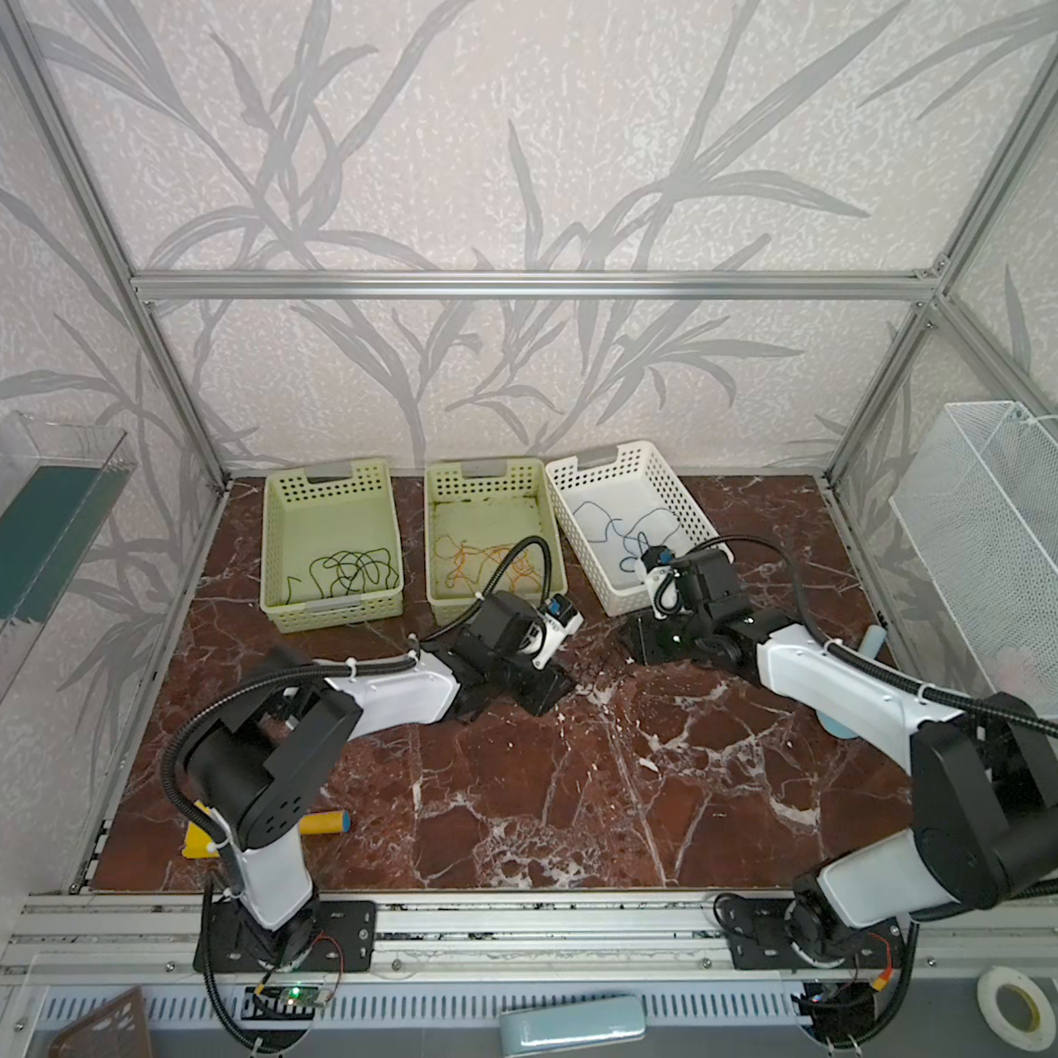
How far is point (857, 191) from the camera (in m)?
0.89
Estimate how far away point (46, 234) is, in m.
0.81
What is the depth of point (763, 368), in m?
1.12
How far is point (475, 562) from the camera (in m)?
1.10
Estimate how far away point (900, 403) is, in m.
1.10
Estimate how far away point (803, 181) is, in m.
0.88
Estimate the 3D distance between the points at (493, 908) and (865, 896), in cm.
41.1
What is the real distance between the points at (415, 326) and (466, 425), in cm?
21.9
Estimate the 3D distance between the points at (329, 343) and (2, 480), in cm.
49.8
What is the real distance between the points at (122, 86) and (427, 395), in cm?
57.3
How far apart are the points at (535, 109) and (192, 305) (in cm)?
58.2
